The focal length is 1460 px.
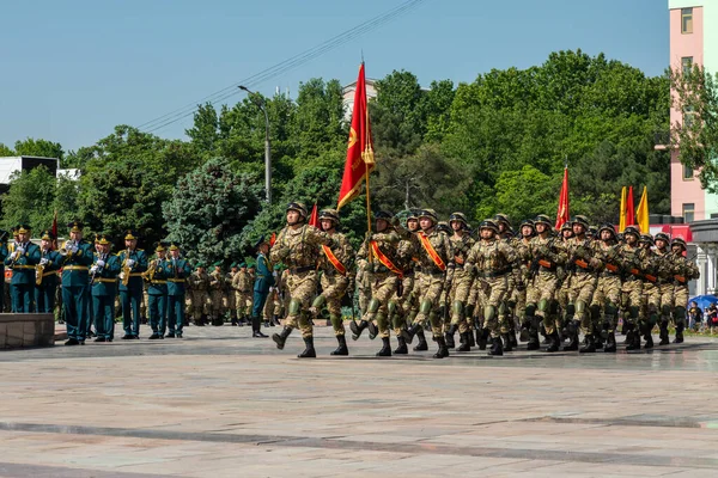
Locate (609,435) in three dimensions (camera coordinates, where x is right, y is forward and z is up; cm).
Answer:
(169, 984, -133)

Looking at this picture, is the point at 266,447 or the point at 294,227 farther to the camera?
the point at 294,227

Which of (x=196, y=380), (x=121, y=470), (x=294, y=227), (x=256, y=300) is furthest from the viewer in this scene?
(x=256, y=300)

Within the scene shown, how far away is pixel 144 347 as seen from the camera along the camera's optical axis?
77.9ft

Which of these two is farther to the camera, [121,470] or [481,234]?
[481,234]

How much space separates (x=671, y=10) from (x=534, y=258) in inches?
2185

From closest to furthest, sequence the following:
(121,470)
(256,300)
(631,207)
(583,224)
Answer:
(121,470)
(583,224)
(256,300)
(631,207)

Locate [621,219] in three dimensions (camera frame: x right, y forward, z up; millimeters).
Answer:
(7298, 40500, 549)

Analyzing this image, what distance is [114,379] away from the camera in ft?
50.7

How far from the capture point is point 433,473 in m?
8.02

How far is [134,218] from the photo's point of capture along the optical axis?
63.2m

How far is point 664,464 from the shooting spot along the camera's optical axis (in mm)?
8273

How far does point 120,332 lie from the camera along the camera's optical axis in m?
31.9

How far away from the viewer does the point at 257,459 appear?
8.64m

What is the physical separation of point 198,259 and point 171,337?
23.5 m

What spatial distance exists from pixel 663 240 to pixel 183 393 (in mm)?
15222

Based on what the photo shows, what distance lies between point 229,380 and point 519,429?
5508mm

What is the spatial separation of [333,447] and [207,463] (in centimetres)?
104

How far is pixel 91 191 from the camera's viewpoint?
6469 cm

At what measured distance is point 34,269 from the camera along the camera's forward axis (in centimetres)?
2545

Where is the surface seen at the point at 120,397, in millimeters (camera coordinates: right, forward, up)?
(-2146, 13102, -1425)

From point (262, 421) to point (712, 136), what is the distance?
38962mm

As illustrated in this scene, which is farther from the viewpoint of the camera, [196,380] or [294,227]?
[294,227]
